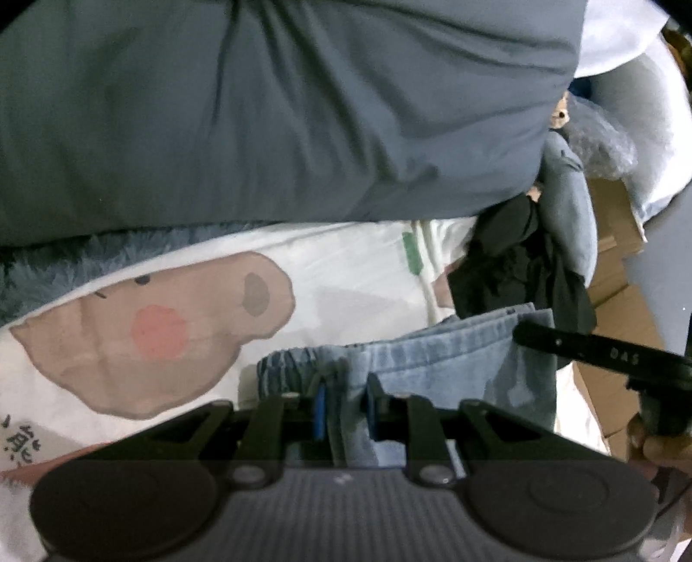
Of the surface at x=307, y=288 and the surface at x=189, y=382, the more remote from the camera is the surface at x=307, y=288.
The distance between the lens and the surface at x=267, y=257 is twenty-five centimetres.
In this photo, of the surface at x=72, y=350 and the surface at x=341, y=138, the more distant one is the surface at x=341, y=138.
